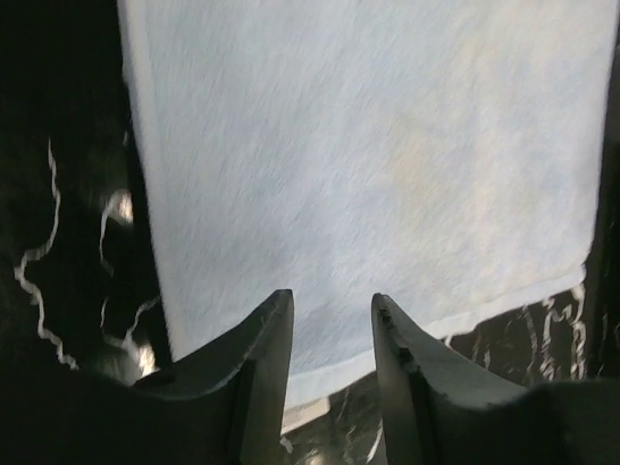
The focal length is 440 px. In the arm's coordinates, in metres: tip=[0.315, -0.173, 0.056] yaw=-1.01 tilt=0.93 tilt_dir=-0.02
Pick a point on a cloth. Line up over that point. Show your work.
Cloth: pixel (369, 165)
Going straight down, the gripper lands at: (267, 281)
Gap right in the image ≈ 0.054 m
Gap up in the image ≈ 0.051 m
Image right, in the arm's axes = (cos(yaw), sin(yaw)) = (cos(-1.01), sin(-1.01)) = (0.532, -0.847)
Image up, in the arm's axes = (-sin(yaw), cos(yaw)) = (0.847, 0.532)
Move = gap right × image right + gap up × image up = 0.054 × (0.532, -0.847) + 0.051 × (0.847, 0.532) = (0.072, -0.019) m
New position = tip + move = (0.315, -0.173) + (0.072, -0.019) = (0.387, -0.192) m
Length of the move = √(0.072² + (-0.019)²) = 0.074 m
Already lined up (within 0.02 m)? 0.074 ≥ 0.02, so no
